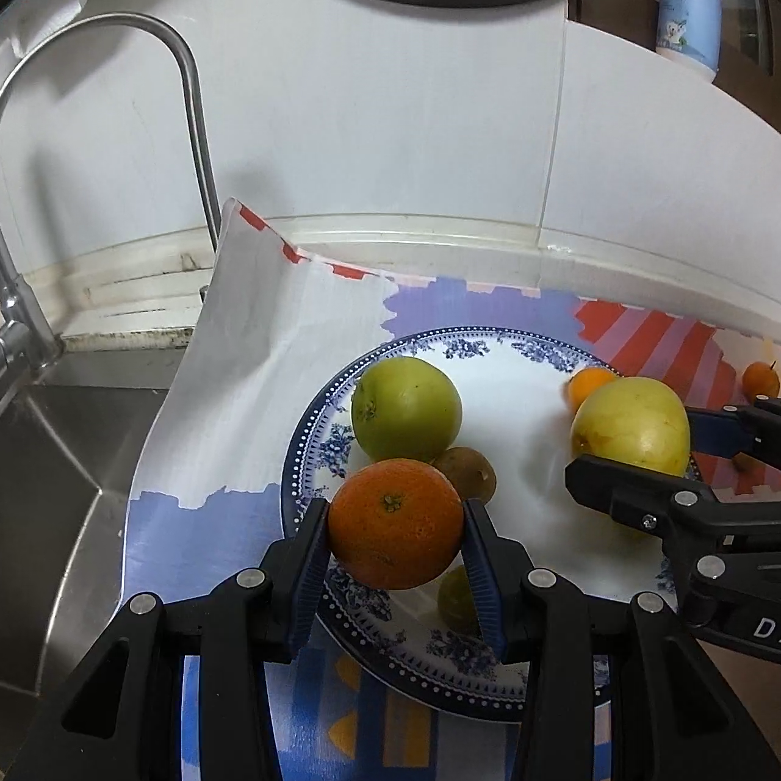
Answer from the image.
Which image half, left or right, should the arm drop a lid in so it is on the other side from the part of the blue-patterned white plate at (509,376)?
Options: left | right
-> left
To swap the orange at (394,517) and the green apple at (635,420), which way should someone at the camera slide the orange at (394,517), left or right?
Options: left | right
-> right
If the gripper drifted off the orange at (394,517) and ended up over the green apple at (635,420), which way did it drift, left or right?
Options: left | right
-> right
